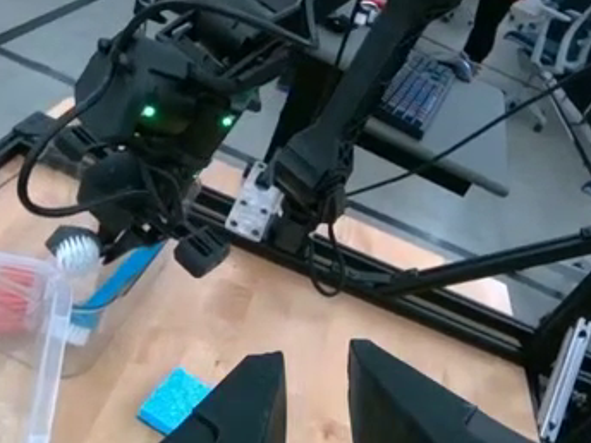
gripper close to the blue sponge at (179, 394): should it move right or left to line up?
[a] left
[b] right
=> a
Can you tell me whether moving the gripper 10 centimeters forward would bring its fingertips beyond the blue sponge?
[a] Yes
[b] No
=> b
